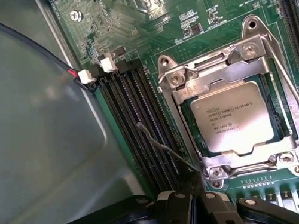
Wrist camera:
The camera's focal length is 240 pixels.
- the cpu located at [240, 118] est. width: 4.3 cm
